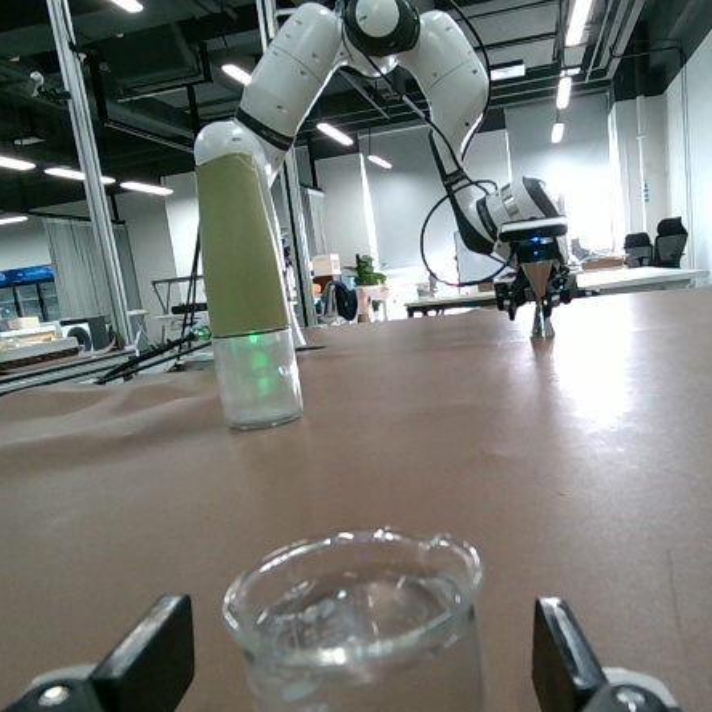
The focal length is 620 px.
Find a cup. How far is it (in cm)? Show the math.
Pixel: (353, 624)
Endpoints: (245, 661), (477, 646)
Apparent size = √((477 − 245)² + (661 − 646)²) = 232 px
Physical size ≈ 7.1 cm
Depth = focal length × physical size / apparent size = 620 × 7.1 / 232 = 19.0 cm
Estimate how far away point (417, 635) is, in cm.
17.7
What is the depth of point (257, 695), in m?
0.177
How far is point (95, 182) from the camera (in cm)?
182.3
